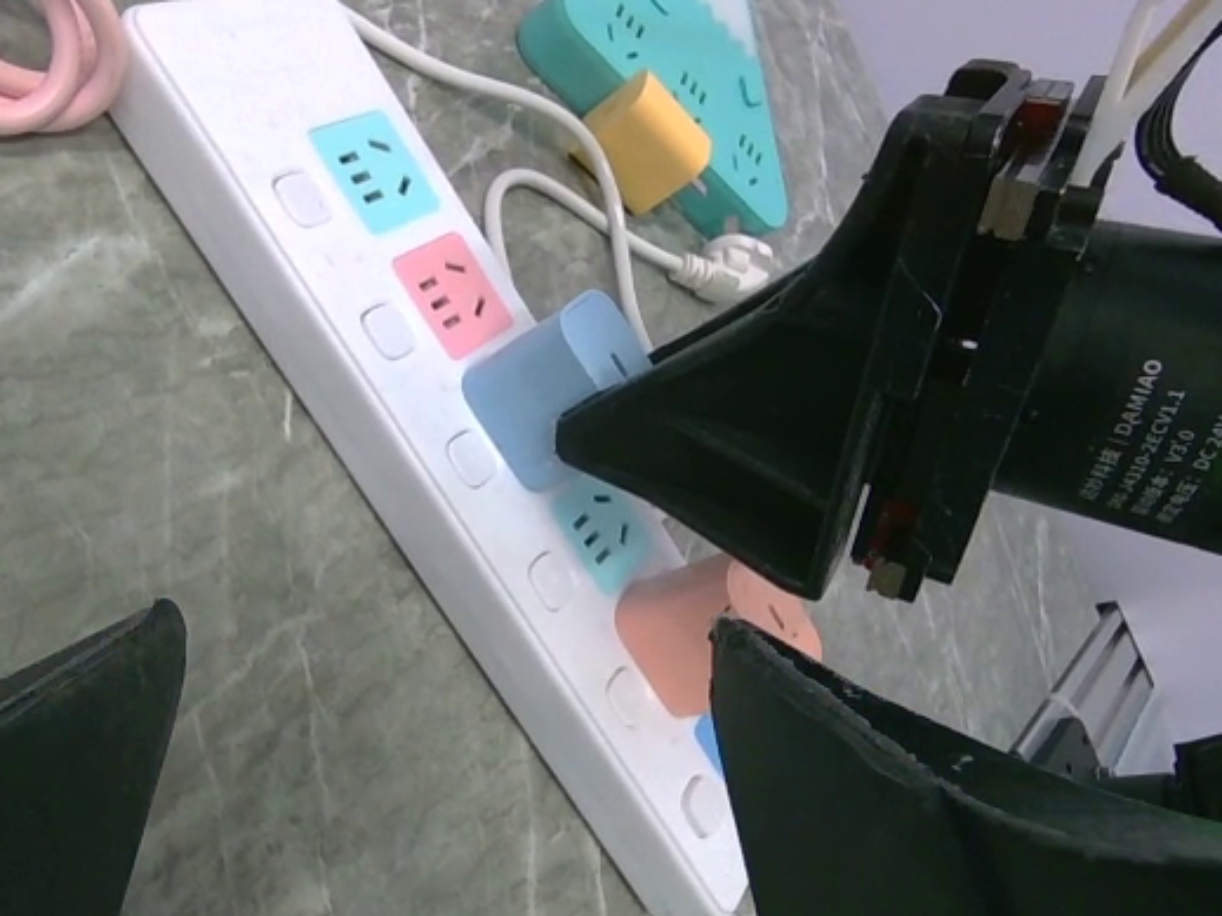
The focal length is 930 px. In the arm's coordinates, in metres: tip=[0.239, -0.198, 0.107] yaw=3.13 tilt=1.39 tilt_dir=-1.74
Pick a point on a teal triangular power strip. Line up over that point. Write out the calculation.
Teal triangular power strip: at (672, 24)
Where the gripper would land: (196, 733)
Gap right in the image: about 0.145 m
Gap up in the image: about 0.325 m
Image right, in the arm's axes = (cos(yaw), sin(yaw)) = (cos(3.13), sin(3.13)) = (-1.000, 0.012)
Image up, in the arm's axes = (-sin(yaw), cos(yaw)) = (-0.012, -1.000)
Move = gap right * image right + gap up * image up = 0.145 * (-1.000, 0.012) + 0.325 * (-0.012, -1.000) = (-0.149, -0.323) m
Target = tip + move = (0.239, -0.198) + (-0.149, -0.323) = (0.090, -0.521) m
Distance to move = sqrt((-0.149)^2 + (-0.323)^2) = 0.356 m
Already lined up (within 0.02 m)? 0.356 >= 0.02, so no
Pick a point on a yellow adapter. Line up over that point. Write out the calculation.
Yellow adapter: at (646, 140)
Where the gripper would land: (196, 733)
Gap right in the image: about 0.134 m
Gap up in the image: about 0.255 m
Image right, in the arm's axes = (cos(yaw), sin(yaw)) = (cos(3.13), sin(3.13)) = (-1.000, 0.012)
Image up, in the arm's axes = (-sin(yaw), cos(yaw)) = (-0.012, -1.000)
Move = gap right * image right + gap up * image up = 0.134 * (-1.000, 0.012) + 0.255 * (-0.012, -1.000) = (-0.137, -0.253) m
Target = tip + move = (0.239, -0.198) + (-0.137, -0.253) = (0.102, -0.451) m
Distance to move = sqrt((-0.137)^2 + (-0.253)^2) = 0.288 m
Already lined up (within 0.02 m)? 0.288 >= 0.02, so no
